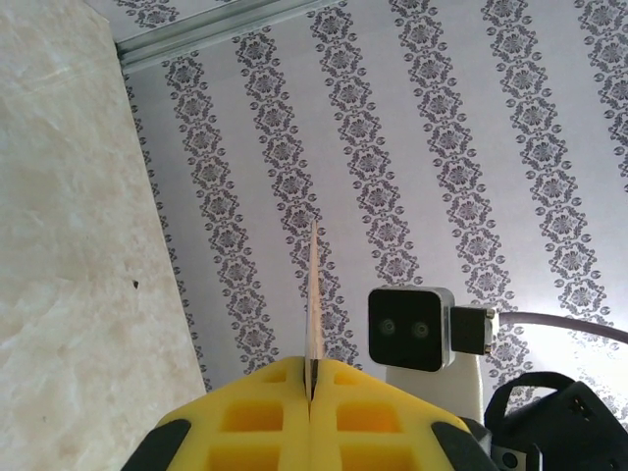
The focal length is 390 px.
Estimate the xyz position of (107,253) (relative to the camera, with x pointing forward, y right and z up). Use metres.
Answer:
(0.449, -0.234, -0.017)

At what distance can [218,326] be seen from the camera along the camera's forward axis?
0.679m

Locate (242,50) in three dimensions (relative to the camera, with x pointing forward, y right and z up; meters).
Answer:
(0.669, -0.113, 0.328)

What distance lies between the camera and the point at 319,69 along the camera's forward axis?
2.141 feet

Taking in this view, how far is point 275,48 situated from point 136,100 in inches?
10.40

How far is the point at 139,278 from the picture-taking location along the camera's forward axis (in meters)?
0.502

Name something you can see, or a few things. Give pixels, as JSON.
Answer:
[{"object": "card", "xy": [312, 295]}]

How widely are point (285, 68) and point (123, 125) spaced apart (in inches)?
11.08

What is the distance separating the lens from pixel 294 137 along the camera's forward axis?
660 mm

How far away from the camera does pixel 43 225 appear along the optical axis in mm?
366

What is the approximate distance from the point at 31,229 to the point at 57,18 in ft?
0.971

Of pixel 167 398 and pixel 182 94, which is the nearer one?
pixel 167 398

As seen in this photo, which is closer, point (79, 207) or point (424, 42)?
point (79, 207)

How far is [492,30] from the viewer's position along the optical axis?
0.613m

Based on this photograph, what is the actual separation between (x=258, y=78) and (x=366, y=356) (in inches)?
20.17

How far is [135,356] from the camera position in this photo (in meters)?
0.451

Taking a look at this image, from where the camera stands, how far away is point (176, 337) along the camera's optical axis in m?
0.552
